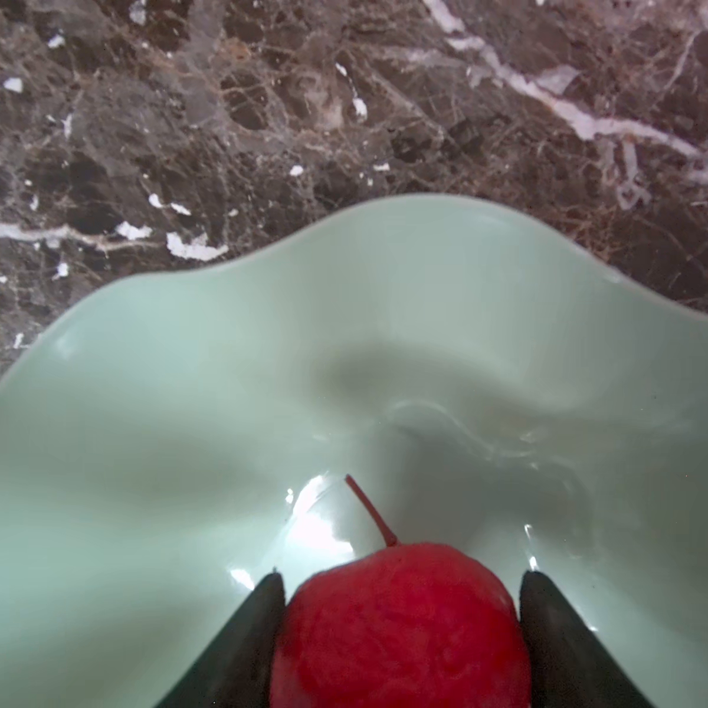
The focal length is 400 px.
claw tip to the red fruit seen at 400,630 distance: 2.7 cm
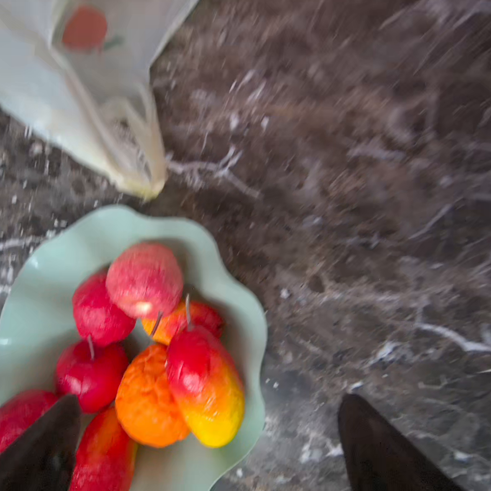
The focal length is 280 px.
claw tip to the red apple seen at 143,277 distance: 12.4 cm
